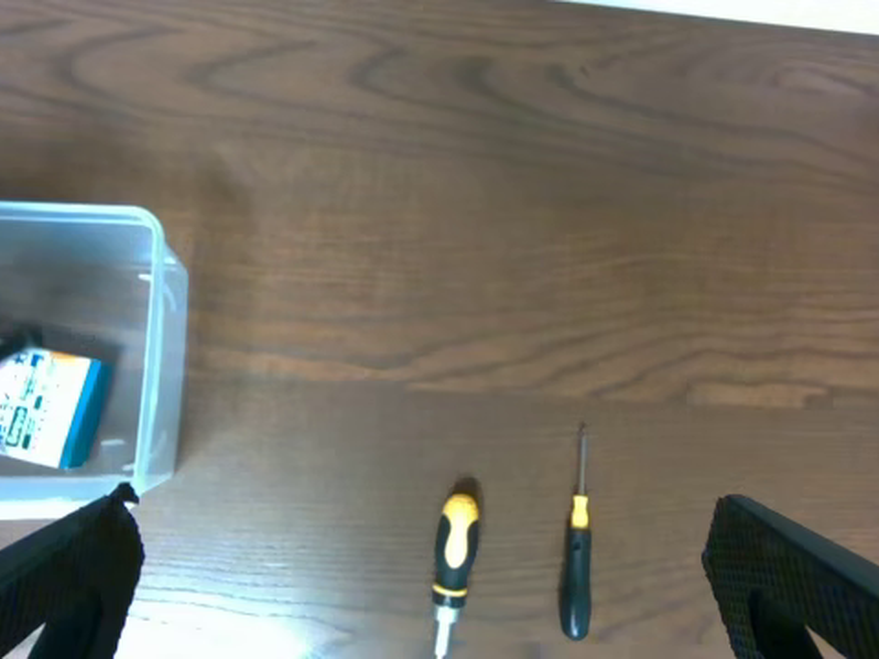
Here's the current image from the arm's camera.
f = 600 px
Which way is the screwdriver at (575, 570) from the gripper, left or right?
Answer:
right
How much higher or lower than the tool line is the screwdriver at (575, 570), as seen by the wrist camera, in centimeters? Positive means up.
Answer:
-26.8
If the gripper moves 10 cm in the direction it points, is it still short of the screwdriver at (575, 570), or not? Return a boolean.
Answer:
true
